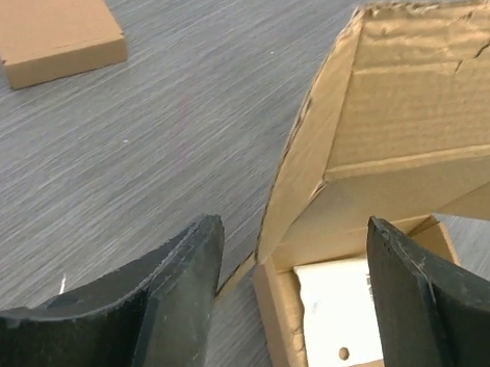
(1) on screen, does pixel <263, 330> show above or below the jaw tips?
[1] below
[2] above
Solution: 1
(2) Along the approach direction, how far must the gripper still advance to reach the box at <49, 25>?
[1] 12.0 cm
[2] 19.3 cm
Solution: 2
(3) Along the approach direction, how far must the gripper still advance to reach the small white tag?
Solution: 1.2 cm.
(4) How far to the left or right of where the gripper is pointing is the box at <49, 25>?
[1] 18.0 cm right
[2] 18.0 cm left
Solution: 2
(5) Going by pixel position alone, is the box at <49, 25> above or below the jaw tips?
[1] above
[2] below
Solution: 1
